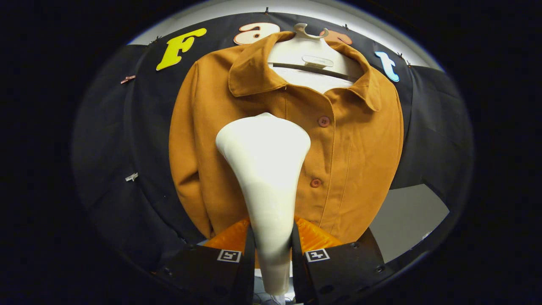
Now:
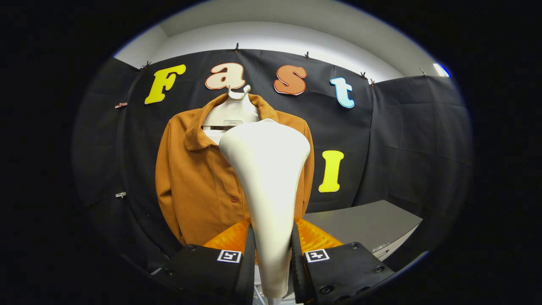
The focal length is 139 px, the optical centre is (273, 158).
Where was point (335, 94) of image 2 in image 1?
[381, 65]
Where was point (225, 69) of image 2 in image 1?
[257, 28]
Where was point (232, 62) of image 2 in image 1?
[264, 22]
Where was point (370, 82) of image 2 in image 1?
[407, 63]
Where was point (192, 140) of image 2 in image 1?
[248, 78]
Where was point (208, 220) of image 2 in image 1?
hidden
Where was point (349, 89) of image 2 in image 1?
[392, 64]
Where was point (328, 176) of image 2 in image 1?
hidden
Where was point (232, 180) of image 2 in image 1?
[323, 154]
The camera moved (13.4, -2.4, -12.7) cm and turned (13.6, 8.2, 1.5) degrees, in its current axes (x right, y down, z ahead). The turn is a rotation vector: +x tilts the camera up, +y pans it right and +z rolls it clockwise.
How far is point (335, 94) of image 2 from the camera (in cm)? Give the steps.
In image 1: (381, 65)
Lens distortion: too large to triangulate
Depth ~ 79.1 cm
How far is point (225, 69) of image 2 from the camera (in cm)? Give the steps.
In image 1: (257, 28)
Lens distortion: too large to triangulate
Depth ~ 62.4 cm
